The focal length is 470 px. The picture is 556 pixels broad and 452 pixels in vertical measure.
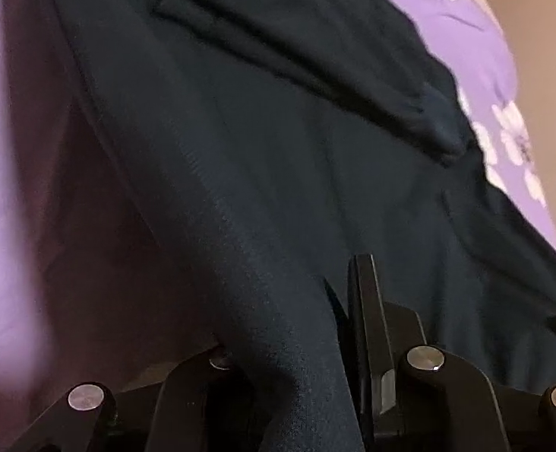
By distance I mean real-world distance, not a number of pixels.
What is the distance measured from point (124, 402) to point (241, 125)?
226 millimetres

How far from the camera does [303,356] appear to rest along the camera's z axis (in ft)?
0.27

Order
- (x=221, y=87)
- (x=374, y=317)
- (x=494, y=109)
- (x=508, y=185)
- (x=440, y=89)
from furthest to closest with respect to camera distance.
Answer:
1. (x=494, y=109)
2. (x=508, y=185)
3. (x=440, y=89)
4. (x=221, y=87)
5. (x=374, y=317)

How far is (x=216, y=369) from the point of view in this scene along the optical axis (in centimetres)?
8.5

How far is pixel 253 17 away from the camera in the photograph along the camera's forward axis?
29.9 cm

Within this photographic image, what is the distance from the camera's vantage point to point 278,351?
82 millimetres

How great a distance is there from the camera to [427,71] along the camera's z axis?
507 millimetres

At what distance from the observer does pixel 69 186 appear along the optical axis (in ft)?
0.61

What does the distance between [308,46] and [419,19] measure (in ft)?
1.46

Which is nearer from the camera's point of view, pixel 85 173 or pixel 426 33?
pixel 85 173

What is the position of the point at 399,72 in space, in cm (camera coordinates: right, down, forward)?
(12.2, -15.4, 44.6)

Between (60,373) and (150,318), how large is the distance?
0.05 metres

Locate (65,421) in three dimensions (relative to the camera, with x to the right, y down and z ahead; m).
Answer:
(-0.036, 0.033, 0.068)

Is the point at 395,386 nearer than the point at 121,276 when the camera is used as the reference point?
Yes

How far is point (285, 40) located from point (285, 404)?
295 mm

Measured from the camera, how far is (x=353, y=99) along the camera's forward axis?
0.38 meters

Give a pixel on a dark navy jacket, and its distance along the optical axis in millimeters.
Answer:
(261, 99), 309 millimeters

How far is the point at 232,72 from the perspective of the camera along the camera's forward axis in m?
0.30
